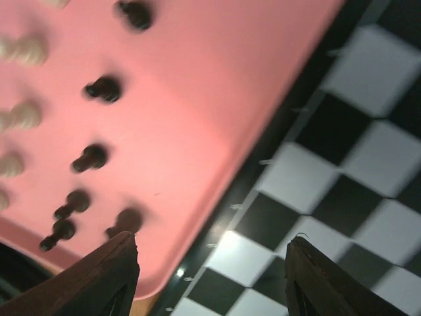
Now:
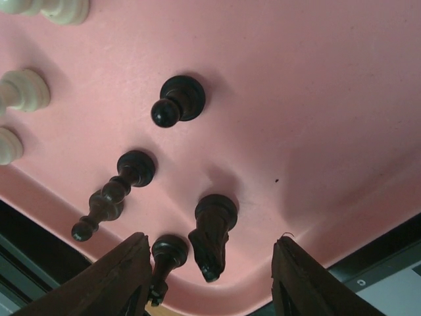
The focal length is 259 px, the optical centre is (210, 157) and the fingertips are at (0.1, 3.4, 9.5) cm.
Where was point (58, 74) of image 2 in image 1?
[28, 154]
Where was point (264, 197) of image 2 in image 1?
[153, 206]
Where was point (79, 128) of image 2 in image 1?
[42, 183]
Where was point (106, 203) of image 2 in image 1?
[63, 226]
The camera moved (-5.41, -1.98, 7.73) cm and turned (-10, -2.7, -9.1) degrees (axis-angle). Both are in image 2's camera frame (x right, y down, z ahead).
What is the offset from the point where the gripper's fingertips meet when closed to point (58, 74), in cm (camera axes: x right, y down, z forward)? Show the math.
In image 1: (28, 154)
Lens distortion: small, but the point shifts too little to triangulate reliably
Estimated depth ≈ 9.7 cm
Right of the camera = (x − centre x) × depth / focal length = (58 − 210) × 9.7 / 259 = -5.7 cm
Down from the camera = (y − centre y) × depth / focal length = (74 − 157) × 9.7 / 259 = -3.1 cm
Offset = (right, down, depth) − fingertips = (-5.7, -3.1, 9.7) − (0.1, 3.4, 9.5) = (-5.8, -6.5, 0.2) cm
Would closing now pinch that exact spot? no
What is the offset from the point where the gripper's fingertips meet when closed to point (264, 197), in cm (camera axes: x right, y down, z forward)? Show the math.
In image 1: (153, 206)
Lens distortion: small
With the camera's turn undone = (153, 206) rotated by (10, 2.7, 9.1) degrees = (163, 152)
Disparity in x = 163 − 264 = -101 px
Pixels from centre = 163 − 210 = -47 px
Depth = (focal length × move right − pixels from centre × move ahead) / disparity = (259 × (-5.41) − (-47) × 7.73) / (-101) = (-1401.19 − (-363.31)) / (-101) = -1037.88 / (-101) = 10.3 cm
Right of the camera = (x − centre x) × depth / focal length = (264 − 210) × 10.3 / 259 = 2.1 cm
Down from the camera = (y − centre y) × depth / focal length = (197 − 157) × 10.3 / 259 = 1.6 cm
Offset = (right, down, depth) − fingertips = (2.1, 1.6, 10.3) − (0.1, 3.4, 9.5) = (2.0, -1.8, 0.8) cm
Would closing now pinch that exact spot? maybe
